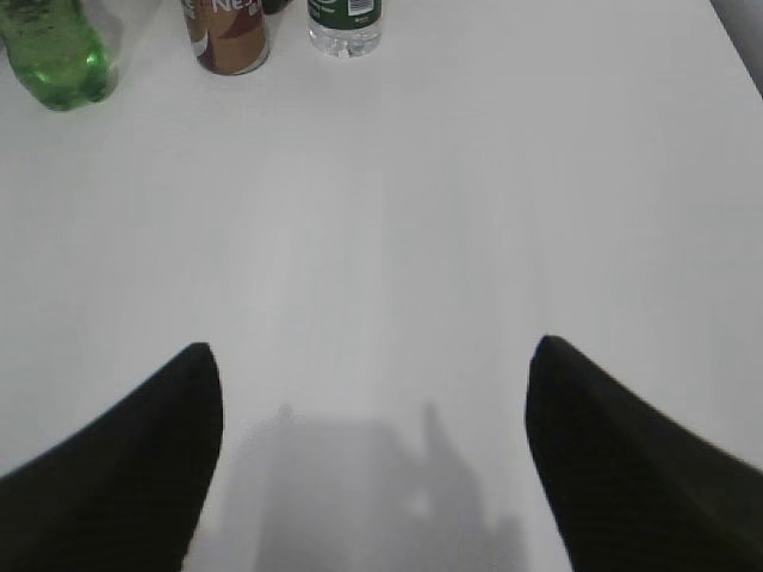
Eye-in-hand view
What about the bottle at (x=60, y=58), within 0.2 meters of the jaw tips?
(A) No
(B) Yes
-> A
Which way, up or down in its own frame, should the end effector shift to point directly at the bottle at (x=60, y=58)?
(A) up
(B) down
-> A
